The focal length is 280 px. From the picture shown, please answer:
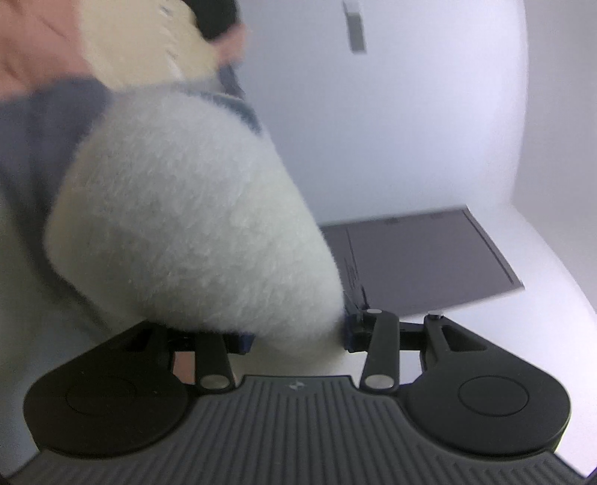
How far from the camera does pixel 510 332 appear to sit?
4.065 ft

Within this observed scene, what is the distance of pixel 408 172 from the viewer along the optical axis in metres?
2.06

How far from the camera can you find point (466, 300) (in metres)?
1.52

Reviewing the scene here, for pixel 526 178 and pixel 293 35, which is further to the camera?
pixel 526 178

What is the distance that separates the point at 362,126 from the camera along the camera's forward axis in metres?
1.83

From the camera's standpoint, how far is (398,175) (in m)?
2.08

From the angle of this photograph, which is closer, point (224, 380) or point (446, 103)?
point (224, 380)

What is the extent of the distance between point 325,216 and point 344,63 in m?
1.21

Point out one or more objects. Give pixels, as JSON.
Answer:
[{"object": "garment", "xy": [194, 224]}]

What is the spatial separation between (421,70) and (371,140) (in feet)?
2.16

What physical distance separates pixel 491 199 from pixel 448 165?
67.3 cm

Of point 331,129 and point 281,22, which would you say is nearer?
point 281,22

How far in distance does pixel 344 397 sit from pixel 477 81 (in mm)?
2351

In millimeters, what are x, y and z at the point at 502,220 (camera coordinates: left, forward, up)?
(-1768, 1950, 133)

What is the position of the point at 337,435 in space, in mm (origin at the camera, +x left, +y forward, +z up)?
(-8, 45, -40)

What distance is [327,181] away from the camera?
6.884 ft

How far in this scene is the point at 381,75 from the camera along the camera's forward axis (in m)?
1.60

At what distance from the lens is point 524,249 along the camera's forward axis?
5.416ft
